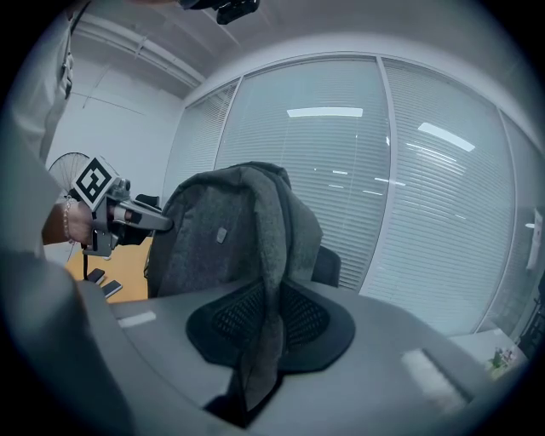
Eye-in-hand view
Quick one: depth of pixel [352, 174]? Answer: 50.5 centimeters
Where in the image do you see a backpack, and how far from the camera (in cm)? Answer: [226, 234], 15.2 centimeters
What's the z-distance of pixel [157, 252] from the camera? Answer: 17.5 centimeters
